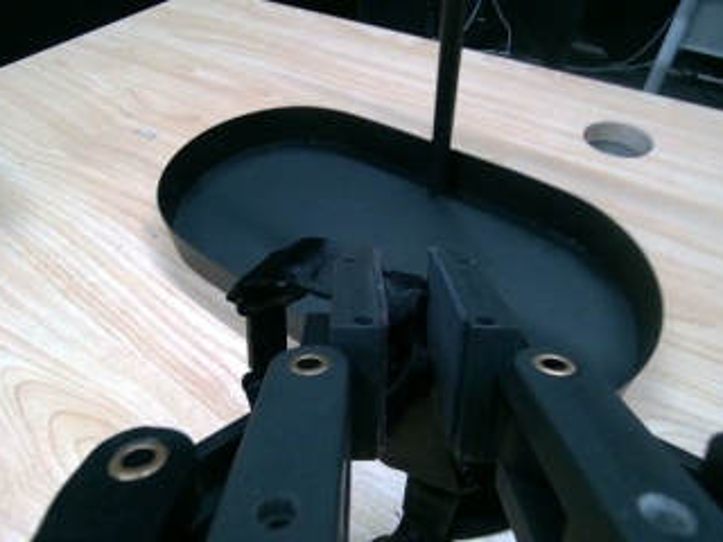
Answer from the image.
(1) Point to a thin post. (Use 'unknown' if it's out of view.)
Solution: (446, 91)
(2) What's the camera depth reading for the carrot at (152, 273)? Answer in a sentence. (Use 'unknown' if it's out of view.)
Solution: unknown
